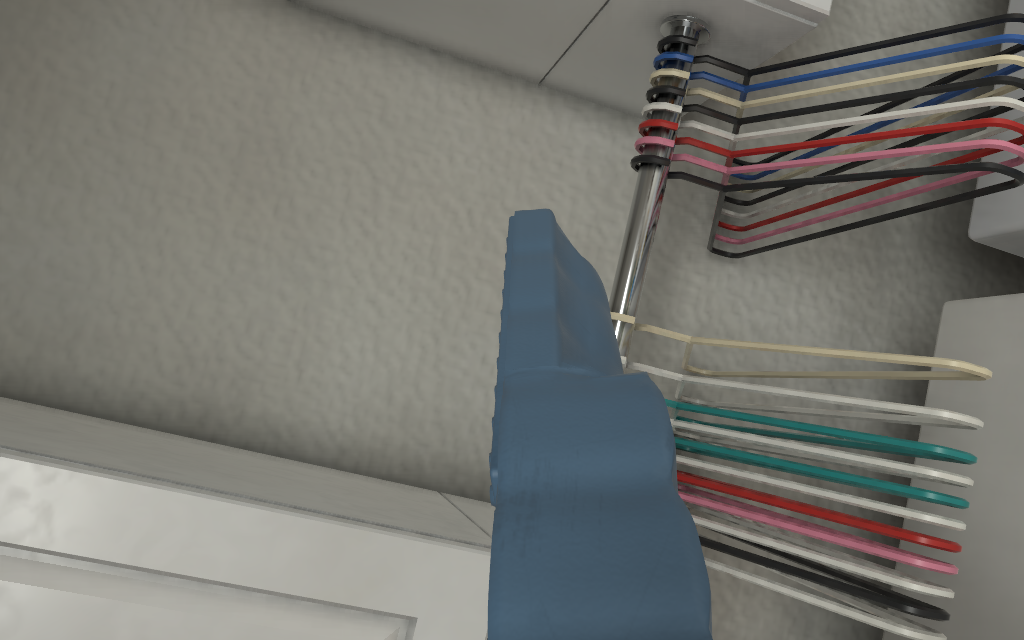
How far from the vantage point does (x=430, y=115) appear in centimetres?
90.6

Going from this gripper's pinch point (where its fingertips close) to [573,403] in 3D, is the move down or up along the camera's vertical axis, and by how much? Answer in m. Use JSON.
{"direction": "down", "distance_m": 0.019}

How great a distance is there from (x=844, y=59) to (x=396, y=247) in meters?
0.588

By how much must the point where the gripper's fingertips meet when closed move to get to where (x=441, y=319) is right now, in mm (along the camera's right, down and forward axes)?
(-74, 7, 703)

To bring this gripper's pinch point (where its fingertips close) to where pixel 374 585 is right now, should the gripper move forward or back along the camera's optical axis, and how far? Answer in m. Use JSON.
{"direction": "forward", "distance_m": 0.367}

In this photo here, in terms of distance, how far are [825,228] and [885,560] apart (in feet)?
1.296

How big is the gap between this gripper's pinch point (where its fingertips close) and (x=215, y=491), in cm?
42.9

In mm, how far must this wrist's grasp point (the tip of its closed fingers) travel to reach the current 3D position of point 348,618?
433

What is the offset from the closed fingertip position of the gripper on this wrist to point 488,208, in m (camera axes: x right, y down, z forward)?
(-0.026, -0.111, 0.722)

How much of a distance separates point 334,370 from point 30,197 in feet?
1.069

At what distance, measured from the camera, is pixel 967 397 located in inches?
28.27

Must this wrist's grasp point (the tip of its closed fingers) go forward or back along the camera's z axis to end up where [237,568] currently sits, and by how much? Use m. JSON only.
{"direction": "forward", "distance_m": 0.347}

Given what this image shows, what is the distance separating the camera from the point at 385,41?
2.950 feet

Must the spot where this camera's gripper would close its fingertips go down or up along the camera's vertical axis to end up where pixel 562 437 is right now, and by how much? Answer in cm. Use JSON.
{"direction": "down", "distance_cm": 2.2}

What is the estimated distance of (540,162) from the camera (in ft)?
3.060

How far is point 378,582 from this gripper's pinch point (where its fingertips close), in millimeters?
418

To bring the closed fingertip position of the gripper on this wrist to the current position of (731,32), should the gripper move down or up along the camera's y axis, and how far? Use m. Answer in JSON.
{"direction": "up", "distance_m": 0.235}

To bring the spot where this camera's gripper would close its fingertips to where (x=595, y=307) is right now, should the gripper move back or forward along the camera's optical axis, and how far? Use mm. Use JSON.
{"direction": "back", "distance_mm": 32}

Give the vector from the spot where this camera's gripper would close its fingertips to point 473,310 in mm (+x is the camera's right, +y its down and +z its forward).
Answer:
(-41, -2, 712)

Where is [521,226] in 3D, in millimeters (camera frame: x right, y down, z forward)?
(2, -19, 176)
